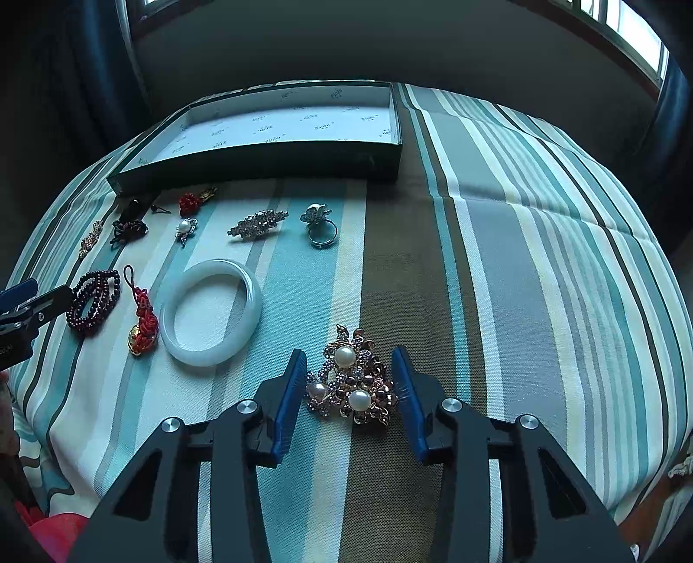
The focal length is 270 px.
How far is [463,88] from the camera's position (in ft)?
1.848

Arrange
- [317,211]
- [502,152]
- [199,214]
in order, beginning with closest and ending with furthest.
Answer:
[317,211], [199,214], [502,152]

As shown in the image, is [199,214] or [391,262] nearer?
[391,262]

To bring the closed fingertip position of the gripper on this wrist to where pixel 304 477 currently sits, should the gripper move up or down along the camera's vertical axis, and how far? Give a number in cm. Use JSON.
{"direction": "down", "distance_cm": 5.0}

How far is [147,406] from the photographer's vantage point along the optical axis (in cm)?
11.1

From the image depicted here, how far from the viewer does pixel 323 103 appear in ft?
1.017

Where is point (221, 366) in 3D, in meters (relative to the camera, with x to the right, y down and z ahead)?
(-0.069, 0.041, 0.127)

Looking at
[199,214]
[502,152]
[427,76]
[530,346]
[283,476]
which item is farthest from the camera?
[427,76]

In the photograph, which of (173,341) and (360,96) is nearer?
(173,341)

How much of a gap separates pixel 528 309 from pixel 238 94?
1.472 feet

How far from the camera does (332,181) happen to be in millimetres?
204

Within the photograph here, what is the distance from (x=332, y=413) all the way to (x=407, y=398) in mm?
43

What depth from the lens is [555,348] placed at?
0.125 m

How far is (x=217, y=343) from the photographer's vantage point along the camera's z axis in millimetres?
134

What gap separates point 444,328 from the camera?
13.6 cm

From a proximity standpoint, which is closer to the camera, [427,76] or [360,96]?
[360,96]

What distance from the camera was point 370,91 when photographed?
0.291 metres

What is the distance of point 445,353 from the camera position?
129mm

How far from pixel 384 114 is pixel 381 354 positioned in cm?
30.2

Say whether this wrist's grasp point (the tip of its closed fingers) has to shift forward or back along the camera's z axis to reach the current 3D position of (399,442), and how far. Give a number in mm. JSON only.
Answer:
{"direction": "back", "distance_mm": 23}

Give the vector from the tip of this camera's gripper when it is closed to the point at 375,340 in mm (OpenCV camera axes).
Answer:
(12, -11, 5)

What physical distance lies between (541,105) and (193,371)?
3.417 ft

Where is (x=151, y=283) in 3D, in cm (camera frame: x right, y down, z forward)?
(-14.7, -0.5, 15.7)

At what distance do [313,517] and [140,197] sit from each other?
330 mm

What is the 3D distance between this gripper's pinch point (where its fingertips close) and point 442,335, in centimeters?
5.0

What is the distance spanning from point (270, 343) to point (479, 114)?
0.499 metres

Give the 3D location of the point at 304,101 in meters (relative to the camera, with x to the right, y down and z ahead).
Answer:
(-0.065, -0.274, 0.312)
